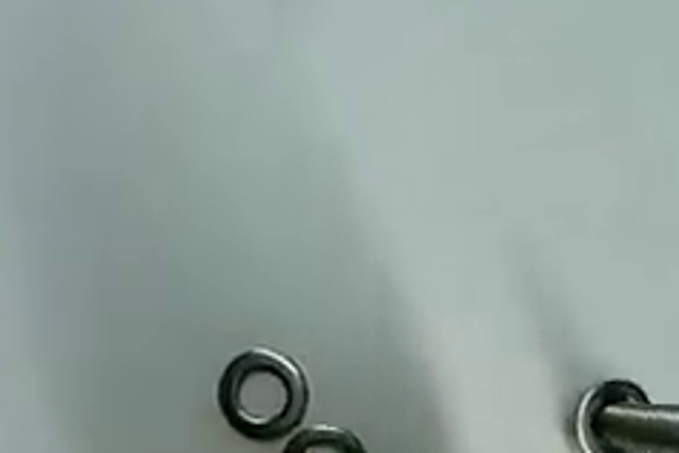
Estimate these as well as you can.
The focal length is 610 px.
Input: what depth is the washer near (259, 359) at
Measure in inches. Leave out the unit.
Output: 5.1
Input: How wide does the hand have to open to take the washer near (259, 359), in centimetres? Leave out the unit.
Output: 2.0
